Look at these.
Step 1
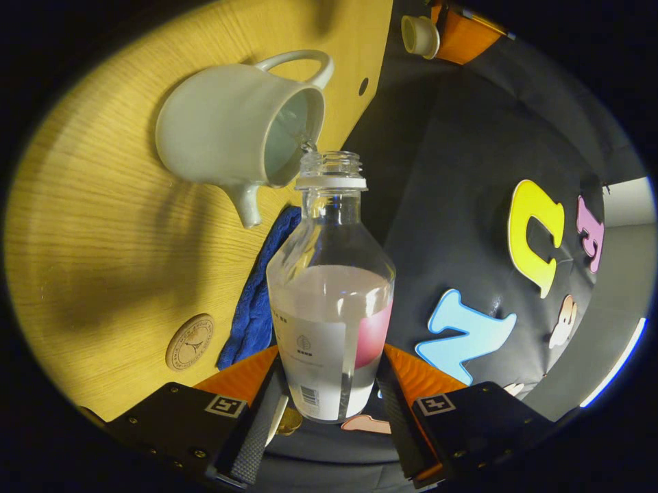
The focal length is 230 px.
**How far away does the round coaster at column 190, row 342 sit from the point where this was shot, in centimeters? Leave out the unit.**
21.7

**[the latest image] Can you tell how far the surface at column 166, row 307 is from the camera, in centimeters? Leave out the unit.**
16.6

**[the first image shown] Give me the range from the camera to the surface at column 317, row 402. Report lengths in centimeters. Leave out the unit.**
8.9

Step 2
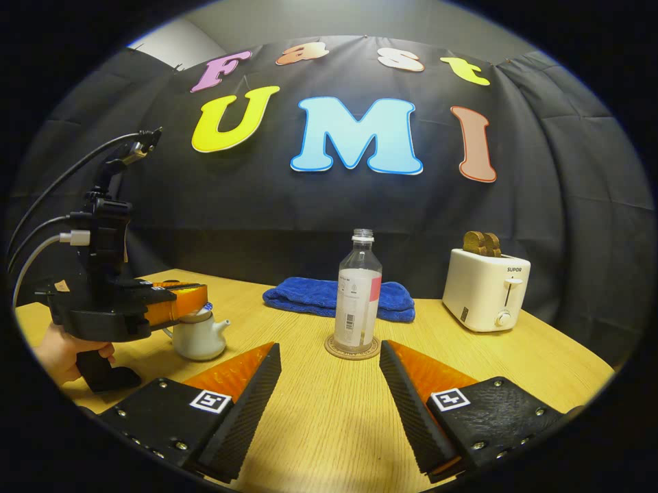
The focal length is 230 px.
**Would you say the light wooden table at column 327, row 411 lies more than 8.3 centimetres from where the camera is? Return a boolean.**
true

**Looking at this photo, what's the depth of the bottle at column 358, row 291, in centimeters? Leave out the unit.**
25.6

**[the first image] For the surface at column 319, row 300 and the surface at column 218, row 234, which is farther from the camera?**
surface at column 218, row 234

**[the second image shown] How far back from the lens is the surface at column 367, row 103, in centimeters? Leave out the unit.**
50.6

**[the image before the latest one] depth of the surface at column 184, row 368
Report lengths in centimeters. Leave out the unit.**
21.8

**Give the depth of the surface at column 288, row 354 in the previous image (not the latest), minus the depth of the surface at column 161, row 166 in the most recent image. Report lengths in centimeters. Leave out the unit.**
-50.3

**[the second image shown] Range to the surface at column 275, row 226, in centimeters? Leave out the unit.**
55.8

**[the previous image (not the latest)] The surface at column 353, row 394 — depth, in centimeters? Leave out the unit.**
9.1

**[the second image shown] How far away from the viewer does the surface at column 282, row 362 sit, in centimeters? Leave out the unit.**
24.4

